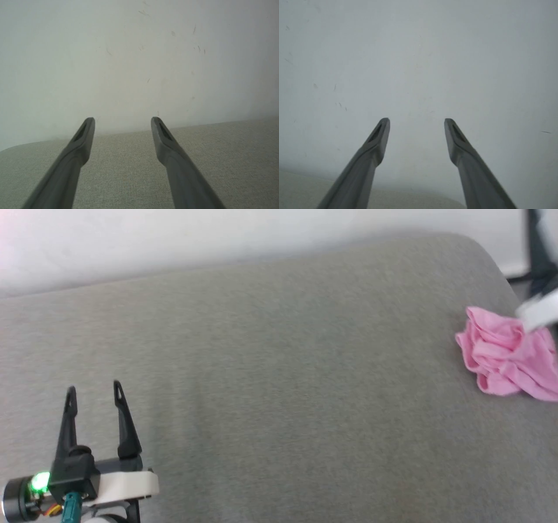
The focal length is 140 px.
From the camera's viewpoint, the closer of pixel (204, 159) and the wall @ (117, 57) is pixel (204, 159).
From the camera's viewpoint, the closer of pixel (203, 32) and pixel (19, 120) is pixel (203, 32).
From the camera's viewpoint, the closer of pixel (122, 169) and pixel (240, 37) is pixel (122, 169).
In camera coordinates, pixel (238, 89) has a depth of 52.7 cm.
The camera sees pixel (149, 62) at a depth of 45.8 cm.
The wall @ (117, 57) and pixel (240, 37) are 39.2 cm apart.
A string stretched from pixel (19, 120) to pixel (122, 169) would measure 48.8 cm.
